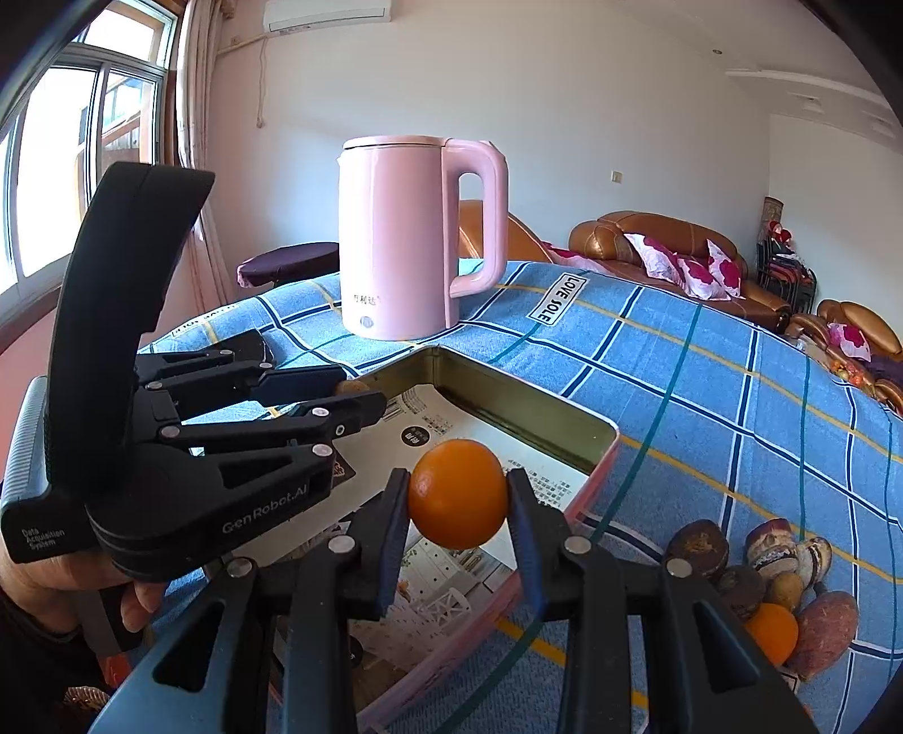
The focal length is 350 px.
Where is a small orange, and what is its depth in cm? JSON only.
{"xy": [456, 490], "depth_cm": 10.2}
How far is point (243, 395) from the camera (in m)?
0.147
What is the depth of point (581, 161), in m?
2.018
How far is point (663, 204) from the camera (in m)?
2.279
